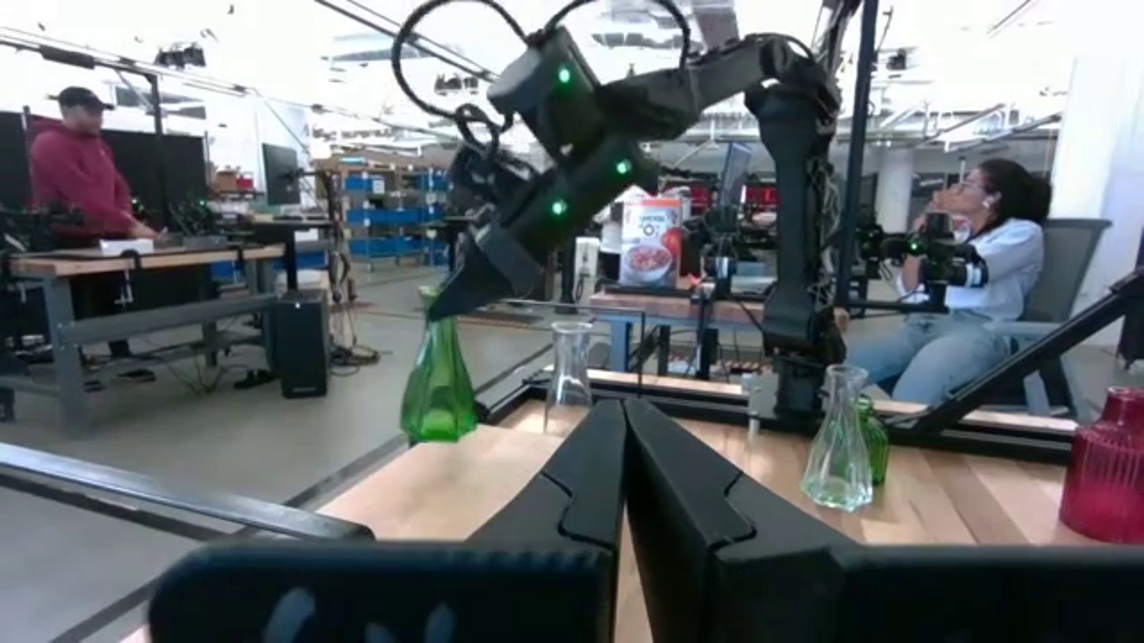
If a finger tracing straight across the picture must touch the green vase at <438, 402> before the red vase at <1101, 501>, does it start from the right or left? -> left
Which way does the green vase at <438, 402> slide in the picture if it's pulled away from the red vase at <1101, 501>, left or right? -> left
